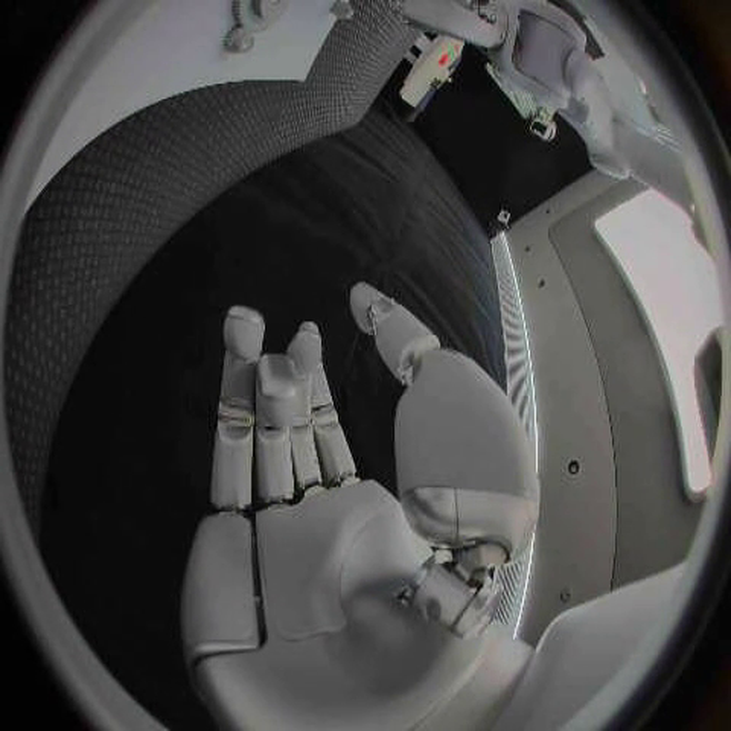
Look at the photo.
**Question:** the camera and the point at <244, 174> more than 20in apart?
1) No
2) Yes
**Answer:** 1

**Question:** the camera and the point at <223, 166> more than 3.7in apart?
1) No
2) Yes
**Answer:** 2

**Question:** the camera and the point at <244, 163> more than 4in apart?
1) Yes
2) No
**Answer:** 1

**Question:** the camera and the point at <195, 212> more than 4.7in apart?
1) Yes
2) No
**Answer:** 1

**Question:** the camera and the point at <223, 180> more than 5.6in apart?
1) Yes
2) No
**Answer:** 1

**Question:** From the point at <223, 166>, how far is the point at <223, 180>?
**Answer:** 2.1cm

